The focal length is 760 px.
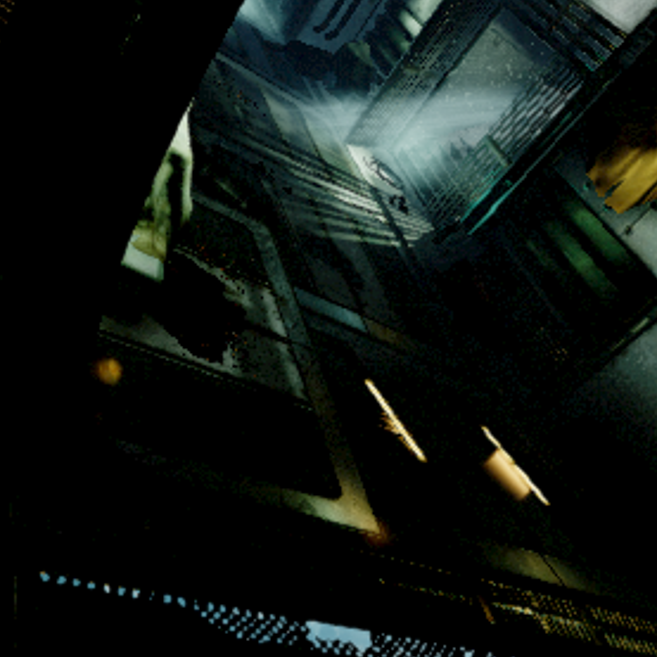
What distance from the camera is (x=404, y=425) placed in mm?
6627

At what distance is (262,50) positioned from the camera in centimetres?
1533

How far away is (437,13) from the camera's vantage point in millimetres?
13110

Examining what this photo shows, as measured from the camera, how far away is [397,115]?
48.1 feet

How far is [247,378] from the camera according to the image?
4995mm

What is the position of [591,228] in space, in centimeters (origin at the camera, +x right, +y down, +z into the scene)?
(333, -118, 1088)

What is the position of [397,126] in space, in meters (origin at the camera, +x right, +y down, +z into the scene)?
(1.10, -3.55, 15.02)

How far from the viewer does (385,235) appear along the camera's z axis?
37.9ft

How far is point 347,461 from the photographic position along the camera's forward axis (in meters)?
5.03

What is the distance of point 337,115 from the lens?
50.3ft

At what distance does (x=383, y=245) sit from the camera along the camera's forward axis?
11.2 meters
